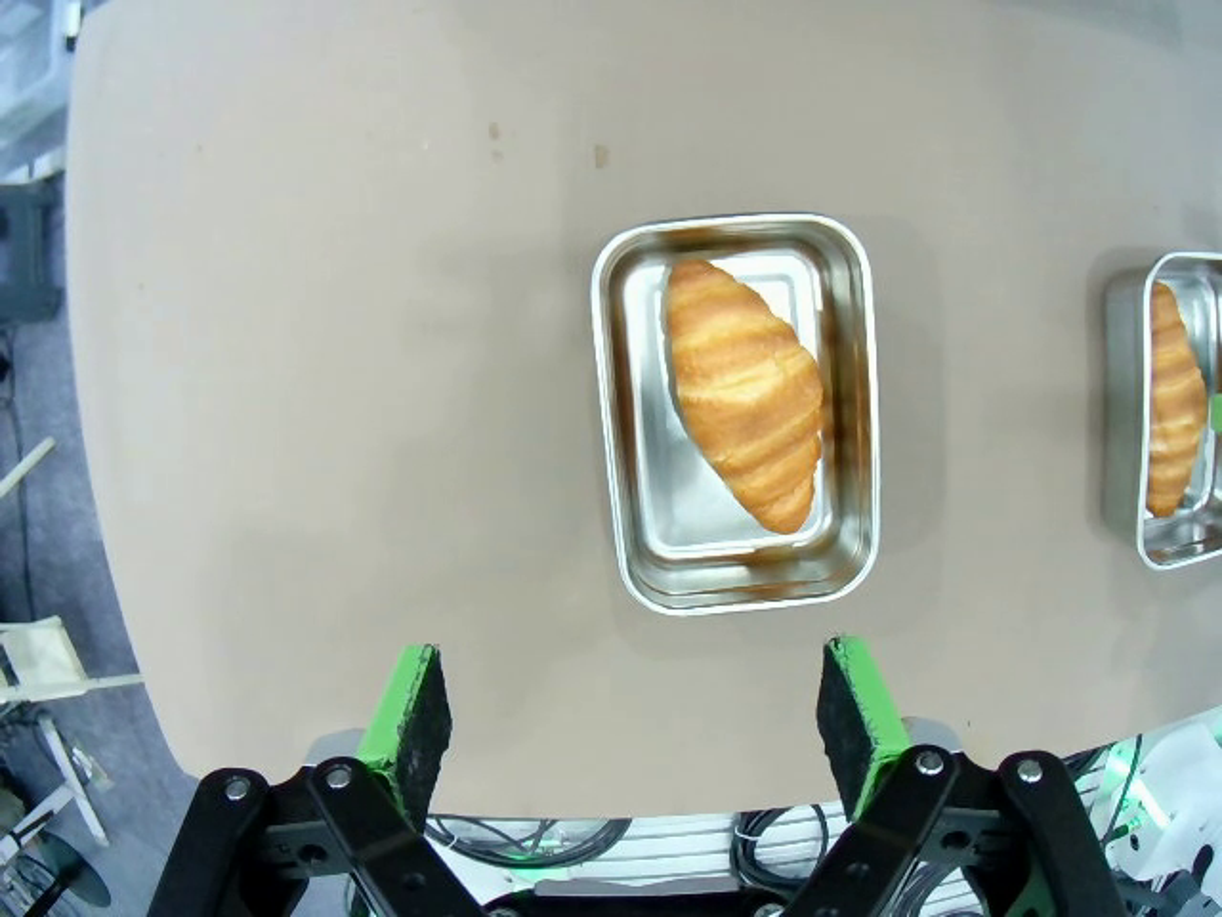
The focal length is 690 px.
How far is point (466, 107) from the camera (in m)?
0.333
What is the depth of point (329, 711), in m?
0.424
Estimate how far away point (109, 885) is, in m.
1.690
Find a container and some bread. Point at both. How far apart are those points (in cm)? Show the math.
Container: pixel (694, 554), depth ≈ 38.4 cm
Bread: pixel (745, 381), depth ≈ 31.3 cm
Gap across the image ≈ 9.0 cm
Depth gap = 38.4 − 31.3 = 7.1 cm
Total distance = √(gap across the image² + depth gap²) = √(9.0² + 7.1²) = 11.5 cm
